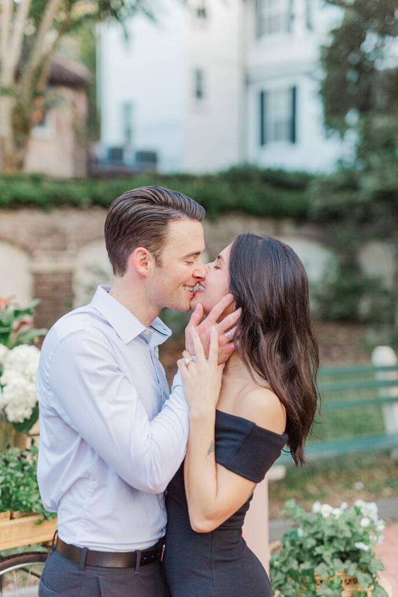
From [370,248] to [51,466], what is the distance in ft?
47.6

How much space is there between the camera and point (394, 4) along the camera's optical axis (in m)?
3.46

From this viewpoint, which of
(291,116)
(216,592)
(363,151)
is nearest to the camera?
(216,592)

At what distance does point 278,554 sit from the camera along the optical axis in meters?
3.10

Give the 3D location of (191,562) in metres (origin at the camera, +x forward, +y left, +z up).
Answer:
(1.94, 0.02, -0.85)

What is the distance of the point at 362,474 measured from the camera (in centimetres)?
640

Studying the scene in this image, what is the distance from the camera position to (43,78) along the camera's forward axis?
12562 mm

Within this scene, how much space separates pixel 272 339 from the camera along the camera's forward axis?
2.08 meters

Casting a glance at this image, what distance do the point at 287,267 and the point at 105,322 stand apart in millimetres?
651

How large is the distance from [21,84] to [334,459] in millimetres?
9605

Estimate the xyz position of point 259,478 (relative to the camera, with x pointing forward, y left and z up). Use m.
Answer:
(1.91, -0.19, -0.57)

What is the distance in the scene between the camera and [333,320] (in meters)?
14.8

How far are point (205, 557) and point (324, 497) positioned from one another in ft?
13.5

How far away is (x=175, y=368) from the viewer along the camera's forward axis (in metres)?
10.3

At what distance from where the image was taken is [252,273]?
208 cm

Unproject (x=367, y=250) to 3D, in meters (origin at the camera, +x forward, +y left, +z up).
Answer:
(15.51, -4.36, 1.23)

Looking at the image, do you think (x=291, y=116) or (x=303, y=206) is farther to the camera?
(x=291, y=116)

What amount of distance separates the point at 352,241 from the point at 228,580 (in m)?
13.0

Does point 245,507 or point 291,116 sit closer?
point 245,507

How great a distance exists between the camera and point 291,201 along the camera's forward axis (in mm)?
14641

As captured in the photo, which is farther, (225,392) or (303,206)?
(303,206)

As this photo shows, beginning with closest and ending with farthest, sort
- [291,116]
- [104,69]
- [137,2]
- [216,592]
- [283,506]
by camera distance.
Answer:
[216,592] < [283,506] < [137,2] < [291,116] < [104,69]

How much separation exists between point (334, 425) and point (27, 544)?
6.20 metres
